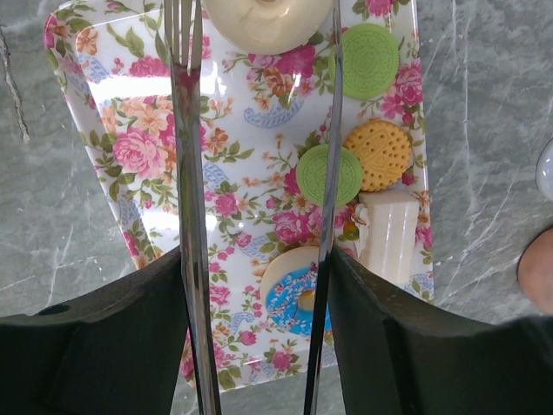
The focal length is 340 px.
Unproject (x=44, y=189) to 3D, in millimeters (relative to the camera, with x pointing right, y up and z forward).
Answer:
(-159, 13, 231)

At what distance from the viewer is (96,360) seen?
0.217 feet

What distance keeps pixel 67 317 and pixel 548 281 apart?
317 millimetres

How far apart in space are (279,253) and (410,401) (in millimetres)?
199

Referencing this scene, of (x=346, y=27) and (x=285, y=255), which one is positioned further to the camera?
(x=285, y=255)

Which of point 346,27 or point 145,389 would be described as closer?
point 145,389

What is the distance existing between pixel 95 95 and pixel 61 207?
0.08 m

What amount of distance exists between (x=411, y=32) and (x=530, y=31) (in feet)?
0.30

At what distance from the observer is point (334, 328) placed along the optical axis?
12.4cm

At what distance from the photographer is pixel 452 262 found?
0.28 meters

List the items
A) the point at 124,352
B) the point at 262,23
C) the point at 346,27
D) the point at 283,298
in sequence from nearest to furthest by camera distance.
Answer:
1. the point at 124,352
2. the point at 262,23
3. the point at 346,27
4. the point at 283,298

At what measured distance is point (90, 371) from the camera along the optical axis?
0.06 m

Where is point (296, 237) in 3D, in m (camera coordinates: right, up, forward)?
(0.015, -0.023, 0.257)

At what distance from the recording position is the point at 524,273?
28.2cm

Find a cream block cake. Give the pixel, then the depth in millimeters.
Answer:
[389,234], 233 millimeters

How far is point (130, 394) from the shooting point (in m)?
0.08

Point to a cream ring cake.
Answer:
(263, 19)

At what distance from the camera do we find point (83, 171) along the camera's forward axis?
22.9 cm

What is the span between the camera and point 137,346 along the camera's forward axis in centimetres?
8.5

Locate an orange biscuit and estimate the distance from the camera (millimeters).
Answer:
(378, 154), 231 millimeters

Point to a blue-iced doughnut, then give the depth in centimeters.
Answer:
[289, 301], 23.9 centimeters
